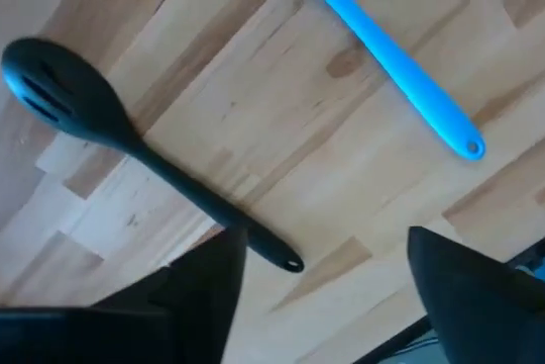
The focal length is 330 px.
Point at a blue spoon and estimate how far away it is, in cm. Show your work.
Pixel: (404, 70)
Endpoints: (397, 84), (418, 65)
Span in pixels = √((418 - 397)² + (84 - 65)²) = 28 px
Real span ≈ 1.9 cm
Depth = focal length × real span / span in pixels = 330 × 1.9 / 28 = 22.4 cm
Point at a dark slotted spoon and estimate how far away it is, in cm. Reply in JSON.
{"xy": [121, 142], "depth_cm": 23.4}
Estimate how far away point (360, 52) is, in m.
0.23
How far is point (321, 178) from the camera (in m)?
0.26
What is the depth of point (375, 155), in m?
0.26
